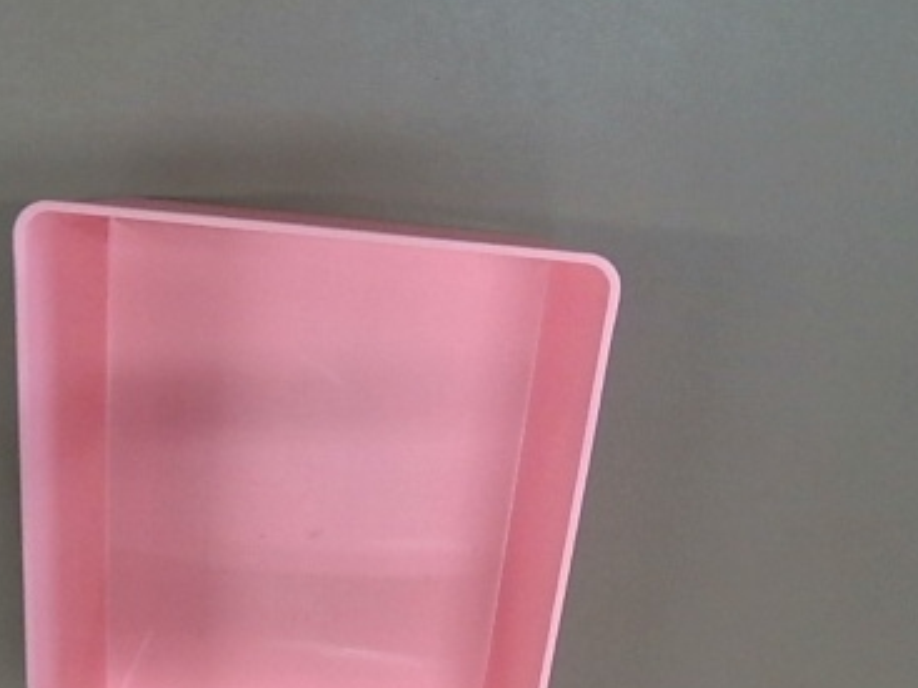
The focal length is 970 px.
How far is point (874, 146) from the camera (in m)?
0.464
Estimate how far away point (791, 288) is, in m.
0.488
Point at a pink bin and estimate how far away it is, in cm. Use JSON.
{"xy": [306, 439], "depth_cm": 51.5}
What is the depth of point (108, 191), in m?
0.471
